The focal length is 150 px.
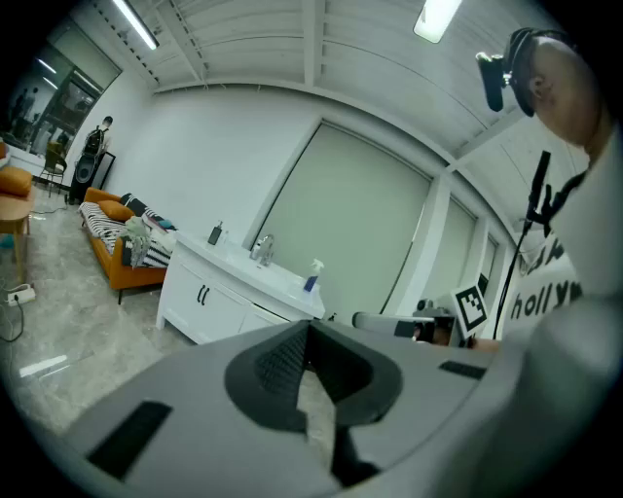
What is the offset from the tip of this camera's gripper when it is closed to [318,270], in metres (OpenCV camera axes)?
(0.049, 0.108, 0.936)

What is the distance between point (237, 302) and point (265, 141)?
1516 mm

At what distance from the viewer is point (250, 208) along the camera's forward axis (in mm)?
1246

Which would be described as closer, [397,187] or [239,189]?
[239,189]

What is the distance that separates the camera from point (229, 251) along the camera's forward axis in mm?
1067

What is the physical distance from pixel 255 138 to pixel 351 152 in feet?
3.516

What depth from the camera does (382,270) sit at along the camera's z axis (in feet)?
4.773

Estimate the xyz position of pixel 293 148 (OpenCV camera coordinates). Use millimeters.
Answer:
(-173, -997, 1286)

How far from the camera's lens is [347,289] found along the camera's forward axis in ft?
4.729

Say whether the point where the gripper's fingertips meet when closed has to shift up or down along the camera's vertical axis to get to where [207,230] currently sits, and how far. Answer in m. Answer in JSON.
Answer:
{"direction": "up", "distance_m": 0.231}

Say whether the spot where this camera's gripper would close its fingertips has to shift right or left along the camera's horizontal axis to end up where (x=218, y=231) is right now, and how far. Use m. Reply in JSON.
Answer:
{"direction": "left", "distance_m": 0.702}

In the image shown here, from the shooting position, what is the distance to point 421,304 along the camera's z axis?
204mm

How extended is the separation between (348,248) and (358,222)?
295 millimetres

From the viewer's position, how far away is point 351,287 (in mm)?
1443

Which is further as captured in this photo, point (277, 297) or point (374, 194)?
point (374, 194)

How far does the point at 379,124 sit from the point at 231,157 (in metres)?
1.698

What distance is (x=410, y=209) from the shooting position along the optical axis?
1471 millimetres

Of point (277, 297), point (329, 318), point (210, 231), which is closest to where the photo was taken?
point (277, 297)

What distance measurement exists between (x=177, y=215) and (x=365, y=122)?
7.651 ft

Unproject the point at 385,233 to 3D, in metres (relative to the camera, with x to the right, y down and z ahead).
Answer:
(0.798, -0.156, 1.458)

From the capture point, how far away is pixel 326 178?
4.776ft

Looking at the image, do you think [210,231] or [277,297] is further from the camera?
[210,231]

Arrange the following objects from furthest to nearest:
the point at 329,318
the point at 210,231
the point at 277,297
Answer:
the point at 329,318 > the point at 210,231 > the point at 277,297

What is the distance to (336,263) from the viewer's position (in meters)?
1.441

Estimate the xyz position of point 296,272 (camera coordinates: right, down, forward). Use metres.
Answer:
(-0.143, 0.241, 1.429)

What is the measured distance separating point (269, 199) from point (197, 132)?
143.7 cm

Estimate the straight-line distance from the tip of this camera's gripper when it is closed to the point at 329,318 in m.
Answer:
1.485
